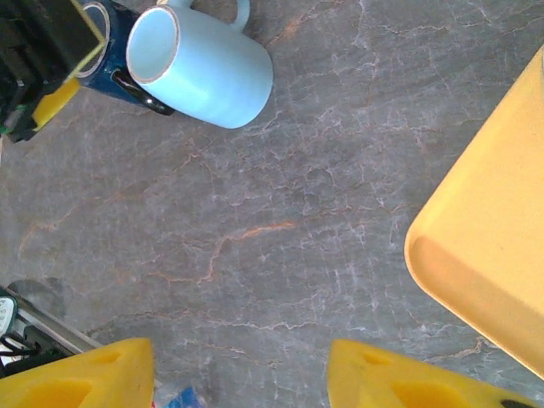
Projected onto the approach axis, the distance from the fingertips to the yellow tray at x=481, y=240 comes to 14 cm.
The dark blue mug at x=104, y=74 is located 33 cm from the end effector's fingertips.
The hand-frame displacement from the fingertips to the teal mug at x=195, y=61 is 3 cm to the left, 5 cm up and 23 cm forward.
The left/right displacement of the yellow tray at x=481, y=240 relative to the tool tip is 15 cm to the right.
